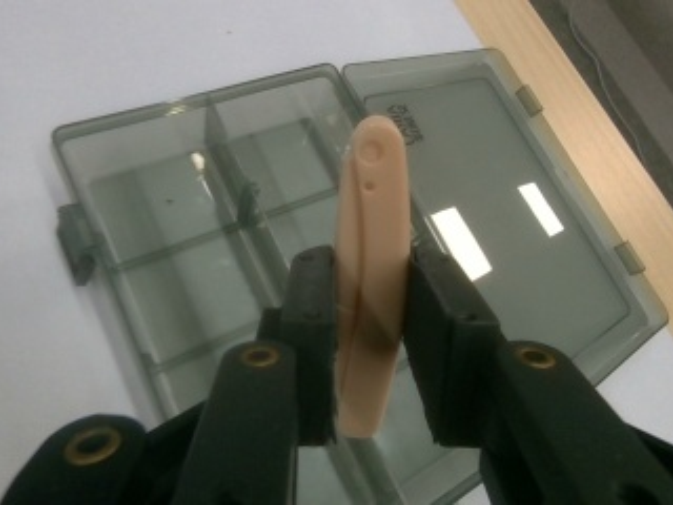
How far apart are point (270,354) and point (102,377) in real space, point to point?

15.4 cm.

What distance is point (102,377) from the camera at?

18.9 cm.

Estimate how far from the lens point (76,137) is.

18.0 cm.

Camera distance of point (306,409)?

7.2 cm.

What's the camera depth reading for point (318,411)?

7.2 cm.

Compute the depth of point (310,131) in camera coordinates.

25.3 cm.

